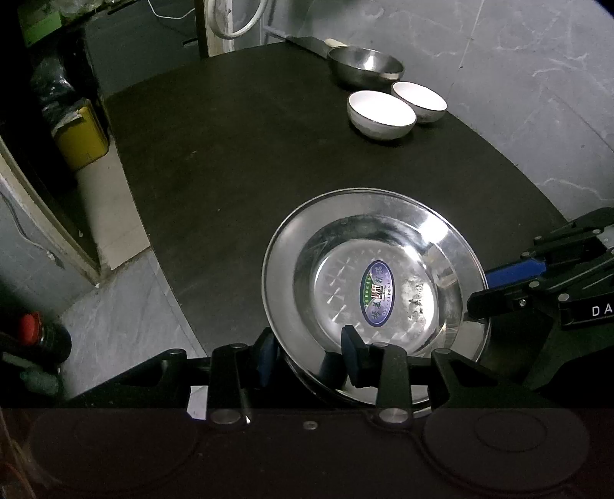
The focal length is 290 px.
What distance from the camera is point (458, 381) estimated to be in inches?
2.68

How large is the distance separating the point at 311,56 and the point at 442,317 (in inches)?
20.40

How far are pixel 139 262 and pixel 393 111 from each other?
1.050m

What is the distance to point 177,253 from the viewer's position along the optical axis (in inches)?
8.45

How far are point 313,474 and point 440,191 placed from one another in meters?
0.301

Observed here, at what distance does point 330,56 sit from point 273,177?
0.883 ft

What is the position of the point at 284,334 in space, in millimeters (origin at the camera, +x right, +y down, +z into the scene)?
(-14, 39, 151)

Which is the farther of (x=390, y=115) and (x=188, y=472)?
(x=390, y=115)

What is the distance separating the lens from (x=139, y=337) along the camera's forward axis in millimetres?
852

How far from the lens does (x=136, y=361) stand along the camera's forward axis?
81.1 cm

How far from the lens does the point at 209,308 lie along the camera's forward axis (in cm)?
19.6

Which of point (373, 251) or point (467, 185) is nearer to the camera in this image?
point (373, 251)

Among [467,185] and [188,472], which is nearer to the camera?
[188,472]

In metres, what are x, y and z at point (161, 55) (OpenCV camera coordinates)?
(-0.568, -0.780, 0.765)

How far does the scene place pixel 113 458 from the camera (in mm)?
37

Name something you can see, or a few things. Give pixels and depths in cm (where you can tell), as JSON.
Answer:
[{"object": "black table", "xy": [230, 161], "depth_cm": 27.4}, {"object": "tiled floor", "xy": [111, 314], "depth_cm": 87.6}, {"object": "yellow bin", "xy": [80, 138], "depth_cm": 104.6}, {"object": "steel plate", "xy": [376, 268], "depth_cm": 19.9}, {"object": "steel bowl", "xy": [366, 69]}, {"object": "grey wall", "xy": [517, 77], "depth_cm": 26.9}]

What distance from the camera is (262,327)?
191 millimetres

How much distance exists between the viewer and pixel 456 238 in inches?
7.77
